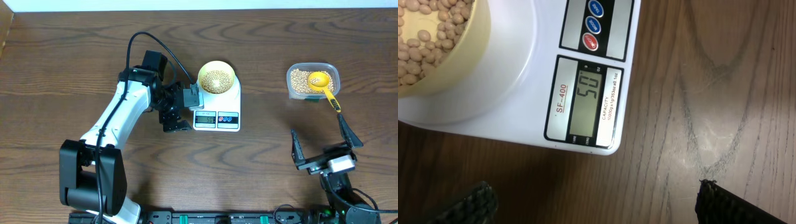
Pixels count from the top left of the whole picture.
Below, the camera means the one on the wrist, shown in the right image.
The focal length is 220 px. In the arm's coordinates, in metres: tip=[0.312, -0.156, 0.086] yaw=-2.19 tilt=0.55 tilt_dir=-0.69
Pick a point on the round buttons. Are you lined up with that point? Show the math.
Round buttons: pixel (591, 26)
Where the gripper would land: (592, 167)
Gap right in the picture ≈ -0.002 m
Gap up in the picture ≈ 0.119 m
Picture right, in the arm's axes = (cos(yaw), sin(yaw)) = (cos(-2.19), sin(-2.19)) = (-0.580, -0.814)
Picture up, in the arm's axes = (-sin(yaw), cos(yaw)) = (0.814, -0.580)
Move = gap right · picture right + gap up · picture up = -0.002 · (-0.580, -0.814) + 0.119 · (0.814, -0.580) = (0.098, -0.067) m
Goal = tip + move = (0.312, -0.156) + (0.098, -0.067) = (0.410, -0.223) m
Distance to move = √(0.098² + (-0.067)²) = 0.119 m
Lined up (within 0.02 m)? 0.119 ≥ 0.02, so no
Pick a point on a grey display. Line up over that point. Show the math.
Grey display: pixel (589, 99)
Where the gripper would land: (592, 167)
Gap right in the picture ≈ -0.003 m
Gap up in the picture ≈ 0.056 m
Picture right, in the arm's axes = (cos(yaw), sin(yaw)) = (cos(-2.19), sin(-2.19)) = (-0.580, -0.814)
Picture up, in the arm's axes = (-sin(yaw), cos(yaw)) = (0.814, -0.580)
Move = gap right · picture right + gap up · picture up = -0.003 · (-0.580, -0.814) + 0.056 · (0.814, -0.580) = (0.047, -0.030) m
Goal = tip + move = (0.312, -0.156) + (0.047, -0.030) = (0.359, -0.186) m
Distance to move = √(0.047² + (-0.030)²) = 0.056 m
Already lined up (within 0.02 m)? 0.056 ≥ 0.02, so no
